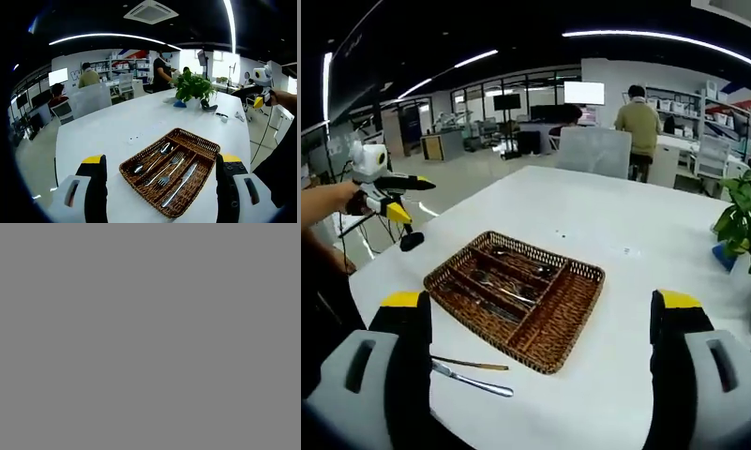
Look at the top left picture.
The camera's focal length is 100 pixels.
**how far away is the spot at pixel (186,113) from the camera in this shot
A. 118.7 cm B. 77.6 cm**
B

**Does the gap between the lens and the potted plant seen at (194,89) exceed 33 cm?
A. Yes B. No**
A

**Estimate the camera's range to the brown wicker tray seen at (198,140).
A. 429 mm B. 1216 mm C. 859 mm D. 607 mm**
A

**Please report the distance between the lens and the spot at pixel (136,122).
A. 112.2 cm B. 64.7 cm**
B

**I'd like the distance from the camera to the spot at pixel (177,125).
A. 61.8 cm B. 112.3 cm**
A

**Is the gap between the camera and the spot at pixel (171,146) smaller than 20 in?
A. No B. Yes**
B

